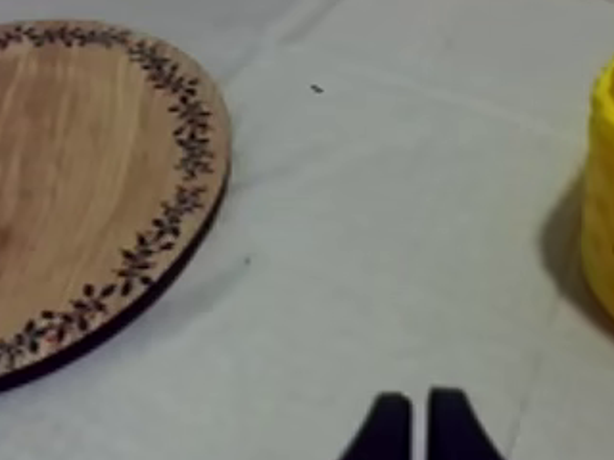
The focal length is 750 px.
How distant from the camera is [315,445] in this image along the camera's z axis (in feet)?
0.950

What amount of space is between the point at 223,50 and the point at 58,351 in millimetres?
253

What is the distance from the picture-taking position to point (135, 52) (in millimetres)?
468

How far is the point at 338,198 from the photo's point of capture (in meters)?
0.390

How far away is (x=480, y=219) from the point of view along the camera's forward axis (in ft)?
1.255

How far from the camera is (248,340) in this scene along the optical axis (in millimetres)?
325

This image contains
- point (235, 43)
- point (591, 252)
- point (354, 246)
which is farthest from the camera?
point (235, 43)

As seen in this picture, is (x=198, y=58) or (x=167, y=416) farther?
(x=198, y=58)

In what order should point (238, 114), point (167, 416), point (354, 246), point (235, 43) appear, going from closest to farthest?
point (167, 416), point (354, 246), point (238, 114), point (235, 43)

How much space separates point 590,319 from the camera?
13.30 inches

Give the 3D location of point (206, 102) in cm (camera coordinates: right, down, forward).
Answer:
(-5.9, -7.3, 42.5)

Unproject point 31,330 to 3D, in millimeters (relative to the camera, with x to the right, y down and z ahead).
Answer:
(-124, 43, 315)

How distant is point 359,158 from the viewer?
414 mm

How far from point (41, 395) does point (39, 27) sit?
29.5 cm

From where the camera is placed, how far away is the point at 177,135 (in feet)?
1.347

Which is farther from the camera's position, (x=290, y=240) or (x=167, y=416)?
(x=290, y=240)

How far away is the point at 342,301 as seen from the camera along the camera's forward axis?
342 mm

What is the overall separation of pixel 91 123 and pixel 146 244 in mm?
113

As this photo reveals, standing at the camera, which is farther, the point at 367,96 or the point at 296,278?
the point at 367,96

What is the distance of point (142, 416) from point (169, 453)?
0.069 feet

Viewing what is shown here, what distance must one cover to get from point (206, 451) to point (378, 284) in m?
0.117

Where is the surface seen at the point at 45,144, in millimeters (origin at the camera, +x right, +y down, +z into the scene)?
(-153, -49, 412)

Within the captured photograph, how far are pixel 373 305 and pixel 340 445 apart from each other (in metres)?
0.075
